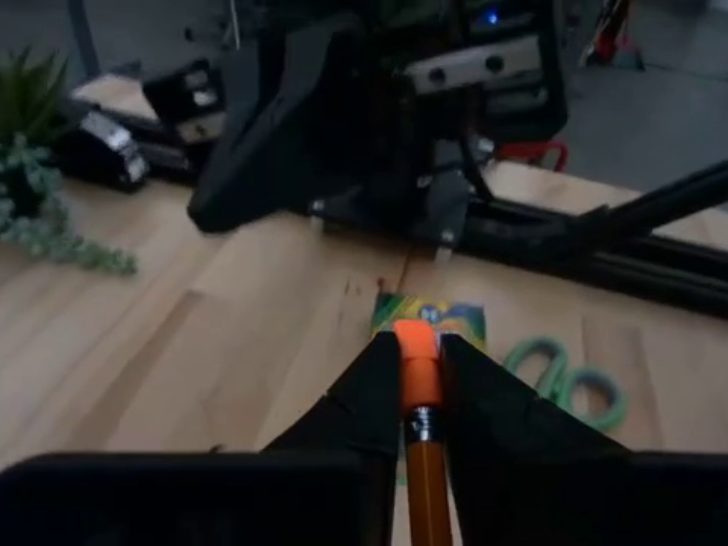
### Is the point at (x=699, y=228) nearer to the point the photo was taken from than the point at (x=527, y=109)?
no

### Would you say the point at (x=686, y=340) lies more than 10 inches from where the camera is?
yes

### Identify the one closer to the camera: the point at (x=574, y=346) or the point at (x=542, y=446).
The point at (x=542, y=446) is closer to the camera.

